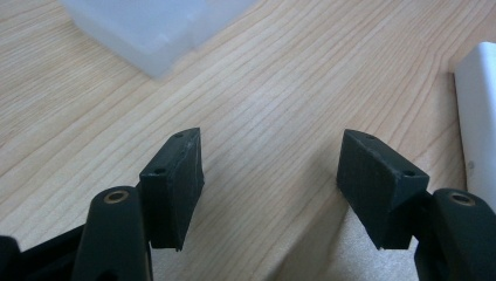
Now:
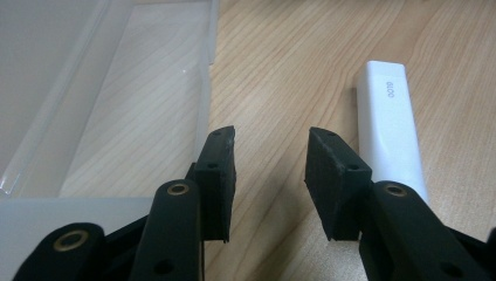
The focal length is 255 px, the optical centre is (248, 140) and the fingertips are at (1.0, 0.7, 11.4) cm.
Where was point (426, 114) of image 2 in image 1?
out of view
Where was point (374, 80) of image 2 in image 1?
[491, 62]
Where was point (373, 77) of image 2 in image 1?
[490, 59]
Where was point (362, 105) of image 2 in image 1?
[463, 91]
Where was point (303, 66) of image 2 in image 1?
[393, 43]
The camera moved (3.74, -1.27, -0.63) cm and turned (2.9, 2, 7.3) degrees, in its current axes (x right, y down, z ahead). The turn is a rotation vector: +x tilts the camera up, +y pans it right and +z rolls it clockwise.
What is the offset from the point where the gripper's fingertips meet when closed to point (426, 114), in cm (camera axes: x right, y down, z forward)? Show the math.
Match in image 1: out of view, so can't triangulate
Depth ≈ 13.9 cm
Right of the camera = (x - centre x) · depth / focal length = (426 - 248) · 13.9 / 255 = 9.7 cm
Down from the camera = (y - centre y) · depth / focal length = (114 - 140) · 13.9 / 255 = -1.4 cm
Offset = (right, down, depth) - fingertips = (9.7, -1.4, 13.9) - (1.0, 0.7, 11.4) = (8.7, -2.1, 2.5) cm
Between the fingers? no
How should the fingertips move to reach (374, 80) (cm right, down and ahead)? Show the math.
Match in image 1: (491, 62)
Lens distortion: small
Without the rotation = (491, 62) rotated by (-2.9, -2, -7.3) degrees = (460, 50)
Shift in x = 460 - 374 = 86 px
Pixels from centre = 460 - 248 = 212 px
Depth = (focal length · move right - pixels from centre · move ahead) / shift = (255 · 3.74 - 212 · (-0.63)) / 86 = (953.7 - (-133.56)) / 86 = 1087.26 / 86 = 12.6 cm
Right of the camera = (x - centre x) · depth / focal length = (374 - 248) · 12.6 / 255 = 6.2 cm
Down from the camera = (y - centre y) · depth / focal length = (80 - 140) · 12.6 / 255 = -3.0 cm
Offset = (right, down, depth) - fingertips = (6.2, -3.0, 12.6) - (1.0, 0.7, 11.4) = (5.2, -3.7, 1.2) cm
Between the fingers? no
